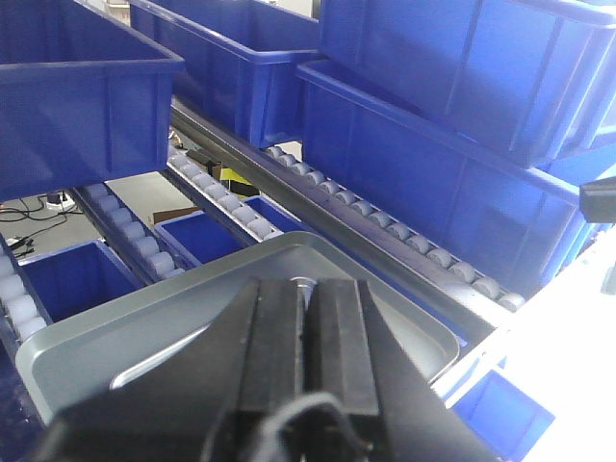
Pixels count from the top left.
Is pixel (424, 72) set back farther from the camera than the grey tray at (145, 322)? yes
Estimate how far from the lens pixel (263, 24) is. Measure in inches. From the lens, pixel (263, 24) is about 41.9 inches away.
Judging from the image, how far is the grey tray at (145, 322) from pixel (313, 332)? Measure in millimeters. The distance separating the grey tray at (145, 322) and pixel (313, 332) is roughly 393 millimeters.
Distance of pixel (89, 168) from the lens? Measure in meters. The depth of pixel (89, 168) is 0.640 meters.
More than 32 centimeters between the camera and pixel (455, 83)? yes
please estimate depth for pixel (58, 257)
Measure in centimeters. From where the picture was taken, pixel (58, 257) is about 132.9 centimeters away.
